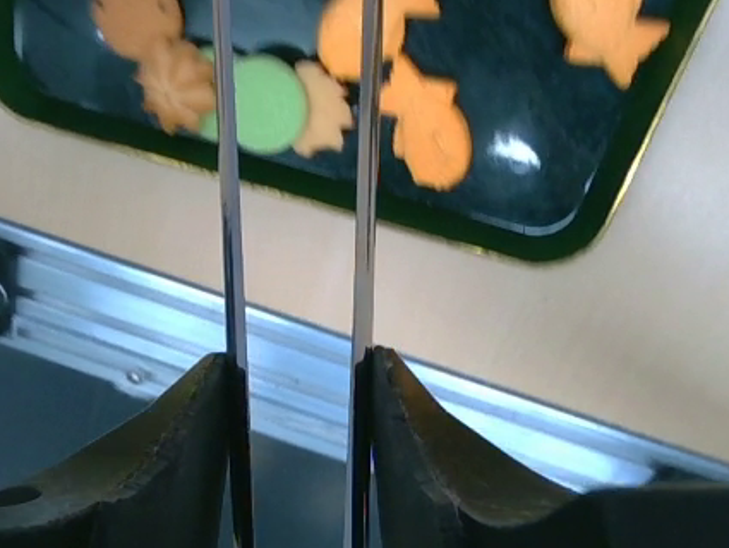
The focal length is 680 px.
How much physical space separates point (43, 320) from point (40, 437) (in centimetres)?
10.3

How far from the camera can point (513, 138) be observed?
324mm

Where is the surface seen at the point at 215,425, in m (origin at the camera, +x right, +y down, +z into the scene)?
(-0.027, 0.027, 0.120)

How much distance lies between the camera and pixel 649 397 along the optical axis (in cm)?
38.6

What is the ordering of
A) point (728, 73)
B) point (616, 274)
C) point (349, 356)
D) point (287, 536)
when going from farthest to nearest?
point (287, 536) > point (349, 356) > point (616, 274) > point (728, 73)

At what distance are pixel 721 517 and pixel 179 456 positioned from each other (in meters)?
0.073

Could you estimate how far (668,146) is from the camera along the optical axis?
32.0 cm

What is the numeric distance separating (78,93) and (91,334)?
0.505ft

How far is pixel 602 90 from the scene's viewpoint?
1.013ft

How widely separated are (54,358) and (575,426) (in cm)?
33.0

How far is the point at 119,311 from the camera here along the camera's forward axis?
1.337 feet

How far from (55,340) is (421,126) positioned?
0.275 m

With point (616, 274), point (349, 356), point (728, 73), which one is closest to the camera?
point (728, 73)

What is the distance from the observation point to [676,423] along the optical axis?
1.286 feet

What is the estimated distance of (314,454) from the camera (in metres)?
0.439

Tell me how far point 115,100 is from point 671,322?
12.22 inches

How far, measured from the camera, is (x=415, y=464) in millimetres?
85

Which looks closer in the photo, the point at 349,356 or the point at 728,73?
the point at 728,73

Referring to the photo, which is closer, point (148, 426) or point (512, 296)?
point (148, 426)

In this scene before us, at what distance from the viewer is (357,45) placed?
293mm

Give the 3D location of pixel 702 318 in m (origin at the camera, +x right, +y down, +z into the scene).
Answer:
(0.174, 0.023, 0.359)

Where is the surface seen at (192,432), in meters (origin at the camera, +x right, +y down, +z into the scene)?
(-0.026, 0.024, 0.101)

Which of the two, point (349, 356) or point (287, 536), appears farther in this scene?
point (287, 536)
